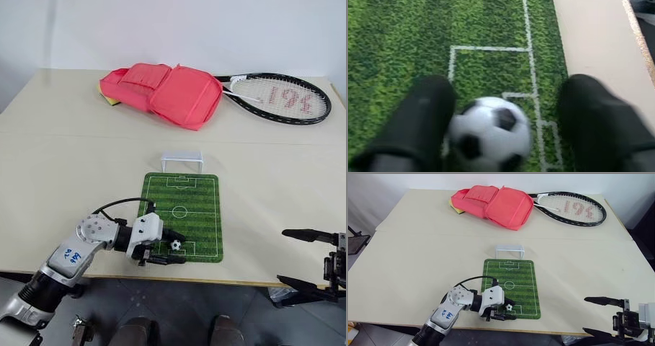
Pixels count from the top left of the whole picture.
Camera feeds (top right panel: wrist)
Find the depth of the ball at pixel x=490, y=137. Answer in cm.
Approximately 9cm.
